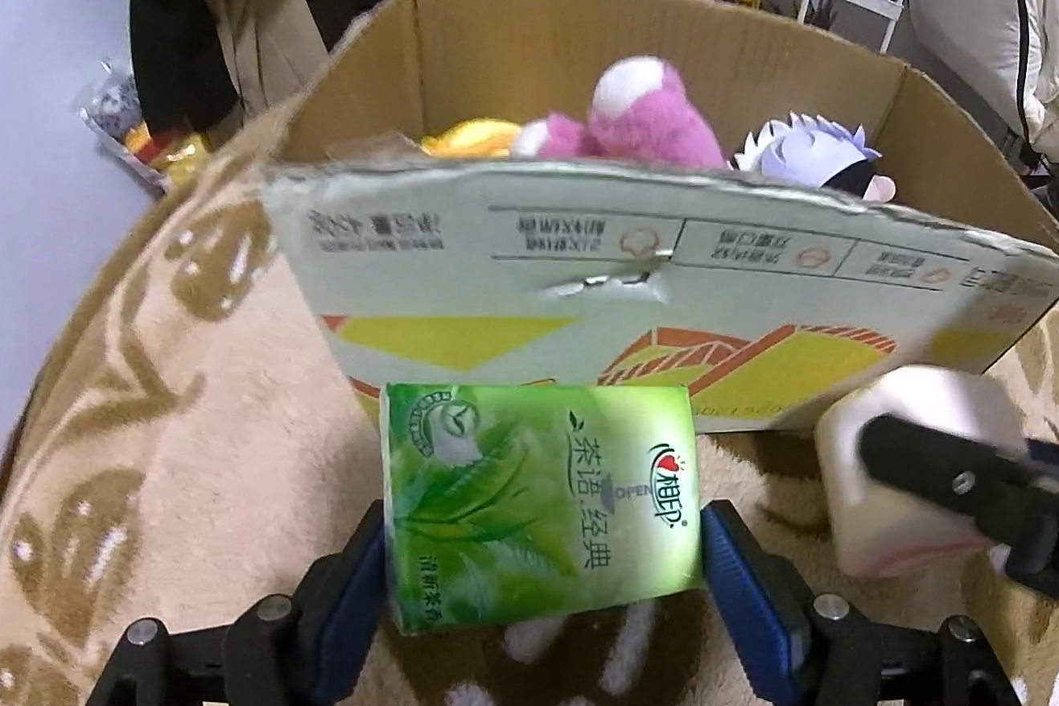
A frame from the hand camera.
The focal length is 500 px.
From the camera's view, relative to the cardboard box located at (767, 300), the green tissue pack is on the left.
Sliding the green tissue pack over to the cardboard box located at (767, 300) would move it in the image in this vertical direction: up.
